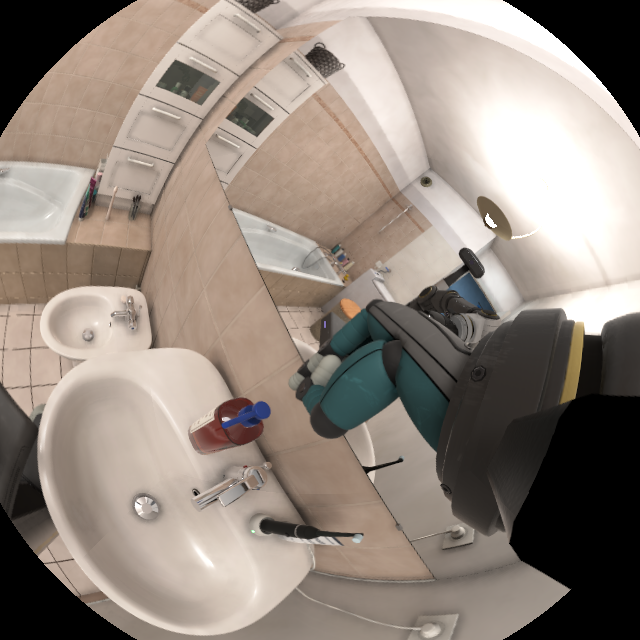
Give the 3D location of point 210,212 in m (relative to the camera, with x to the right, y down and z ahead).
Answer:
(-0.314, -0.308, 0.532)

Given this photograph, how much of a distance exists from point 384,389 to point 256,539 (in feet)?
1.582

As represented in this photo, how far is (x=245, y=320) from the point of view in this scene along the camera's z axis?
0.438 metres

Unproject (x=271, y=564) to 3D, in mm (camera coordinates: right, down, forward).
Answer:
(-99, 497, 244)

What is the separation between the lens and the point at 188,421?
35.2 centimetres

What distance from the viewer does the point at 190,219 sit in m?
0.614

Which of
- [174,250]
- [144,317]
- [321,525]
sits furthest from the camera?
[144,317]

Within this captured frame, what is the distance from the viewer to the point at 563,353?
2.3 centimetres

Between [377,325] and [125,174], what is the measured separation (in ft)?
4.608

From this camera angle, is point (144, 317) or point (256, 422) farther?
point (144, 317)

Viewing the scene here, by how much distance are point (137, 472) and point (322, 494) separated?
403 mm

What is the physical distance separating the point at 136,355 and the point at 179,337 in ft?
1.074

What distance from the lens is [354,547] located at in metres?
0.306

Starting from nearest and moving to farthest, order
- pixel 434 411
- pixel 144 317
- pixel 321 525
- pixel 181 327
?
1. pixel 434 411
2. pixel 321 525
3. pixel 181 327
4. pixel 144 317

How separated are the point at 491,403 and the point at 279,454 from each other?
0.474m

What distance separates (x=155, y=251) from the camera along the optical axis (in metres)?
0.849

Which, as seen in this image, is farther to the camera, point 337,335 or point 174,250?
point 174,250

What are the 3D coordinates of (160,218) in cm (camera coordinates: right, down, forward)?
(-81.6, -51.9, 84.8)

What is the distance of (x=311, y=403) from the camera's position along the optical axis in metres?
0.100

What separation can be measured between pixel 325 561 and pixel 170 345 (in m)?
0.885

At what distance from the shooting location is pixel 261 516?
0.987 ft

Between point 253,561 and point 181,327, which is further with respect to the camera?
point 181,327

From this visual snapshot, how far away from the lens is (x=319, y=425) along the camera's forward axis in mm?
85
